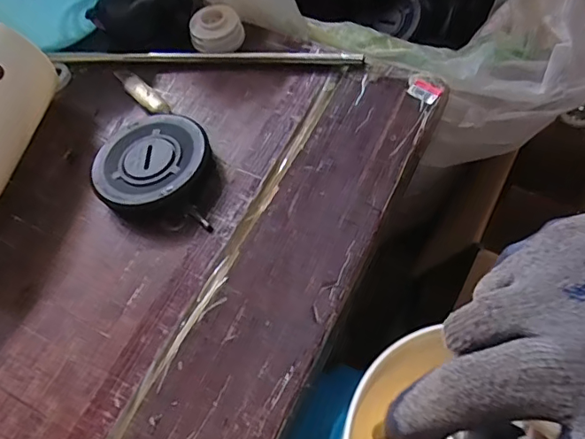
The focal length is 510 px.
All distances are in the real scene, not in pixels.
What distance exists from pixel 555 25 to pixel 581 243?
24.60 inches

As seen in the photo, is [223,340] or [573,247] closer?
[573,247]

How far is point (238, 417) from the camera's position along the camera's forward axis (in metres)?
0.45

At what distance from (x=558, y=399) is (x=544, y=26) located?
677 mm

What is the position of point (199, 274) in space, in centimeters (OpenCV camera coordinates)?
(-9.5, 5.7, 52.4)

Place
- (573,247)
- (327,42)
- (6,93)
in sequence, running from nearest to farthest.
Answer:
(573,247) → (6,93) → (327,42)

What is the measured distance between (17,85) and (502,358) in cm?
57.6

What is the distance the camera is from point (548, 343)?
0.16 m

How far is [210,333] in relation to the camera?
494 mm

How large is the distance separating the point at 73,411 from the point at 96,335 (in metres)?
0.07

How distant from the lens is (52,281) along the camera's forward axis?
54.5 centimetres

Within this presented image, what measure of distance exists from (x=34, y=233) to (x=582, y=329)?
566 mm

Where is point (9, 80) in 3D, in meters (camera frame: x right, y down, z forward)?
(-0.305, -0.149, 0.559)

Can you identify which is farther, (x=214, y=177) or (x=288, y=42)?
(x=288, y=42)

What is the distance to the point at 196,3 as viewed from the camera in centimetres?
71.0

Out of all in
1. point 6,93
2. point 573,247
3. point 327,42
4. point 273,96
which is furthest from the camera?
point 327,42

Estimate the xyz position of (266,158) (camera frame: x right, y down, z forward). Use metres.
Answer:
(-0.030, -0.070, 0.592)

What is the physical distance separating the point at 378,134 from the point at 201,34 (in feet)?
0.87

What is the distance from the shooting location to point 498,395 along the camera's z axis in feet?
0.55

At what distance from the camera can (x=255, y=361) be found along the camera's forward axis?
47.4cm

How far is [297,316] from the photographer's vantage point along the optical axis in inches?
19.40

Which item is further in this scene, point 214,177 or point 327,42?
point 327,42

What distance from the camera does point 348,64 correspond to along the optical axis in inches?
25.52
